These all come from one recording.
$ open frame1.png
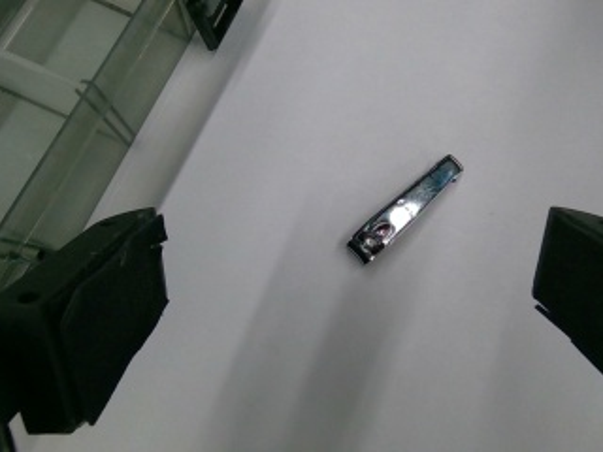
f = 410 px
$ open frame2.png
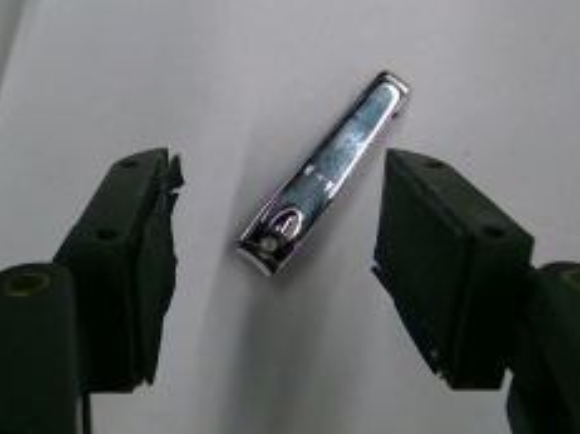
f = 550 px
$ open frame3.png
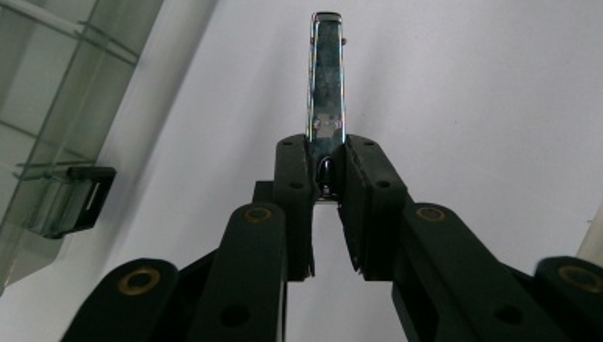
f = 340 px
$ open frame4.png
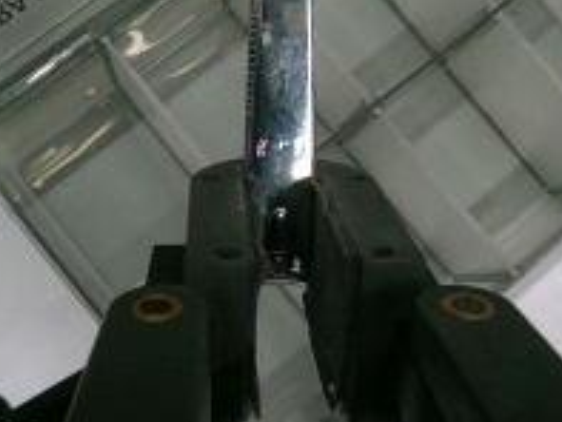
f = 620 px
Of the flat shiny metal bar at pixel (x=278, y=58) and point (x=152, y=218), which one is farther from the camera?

point (x=152, y=218)

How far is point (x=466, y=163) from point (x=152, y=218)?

around 11.2 centimeters

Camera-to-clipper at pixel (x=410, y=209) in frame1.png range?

around 15.2 centimeters

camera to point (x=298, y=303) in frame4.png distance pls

around 20.8 centimeters

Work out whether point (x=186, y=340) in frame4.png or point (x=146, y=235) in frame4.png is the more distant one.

point (x=146, y=235) in frame4.png

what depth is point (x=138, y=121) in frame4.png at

around 21.1 centimeters

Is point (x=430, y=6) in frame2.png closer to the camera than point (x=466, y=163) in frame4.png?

yes

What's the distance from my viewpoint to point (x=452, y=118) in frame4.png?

around 22.6 centimeters

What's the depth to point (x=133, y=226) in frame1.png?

around 8.4 centimeters

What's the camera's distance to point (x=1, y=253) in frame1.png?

around 11.1 centimeters

